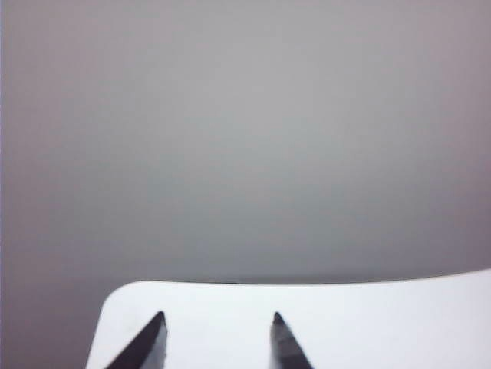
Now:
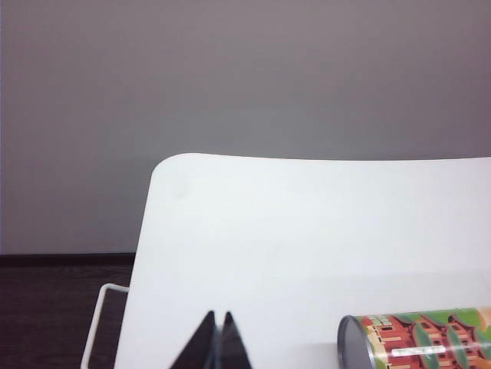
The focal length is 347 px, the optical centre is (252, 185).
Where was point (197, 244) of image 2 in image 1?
out of view
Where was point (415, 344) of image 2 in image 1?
out of view
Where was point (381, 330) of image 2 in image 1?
out of view
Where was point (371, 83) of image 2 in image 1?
[314, 210]
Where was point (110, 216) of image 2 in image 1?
[52, 346]
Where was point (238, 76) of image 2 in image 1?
[196, 204]
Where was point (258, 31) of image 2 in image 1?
[214, 168]
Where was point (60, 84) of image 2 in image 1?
[20, 212]
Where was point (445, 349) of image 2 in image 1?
out of view
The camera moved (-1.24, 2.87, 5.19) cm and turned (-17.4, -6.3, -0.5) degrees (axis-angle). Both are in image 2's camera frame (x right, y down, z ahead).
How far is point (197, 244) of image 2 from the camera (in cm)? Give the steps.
Match in image 1: out of view, so can't triangulate
Depth ≈ 35.3 cm
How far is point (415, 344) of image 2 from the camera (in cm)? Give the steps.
Match in image 1: out of view, so can't triangulate
Depth ≈ 22.0 cm
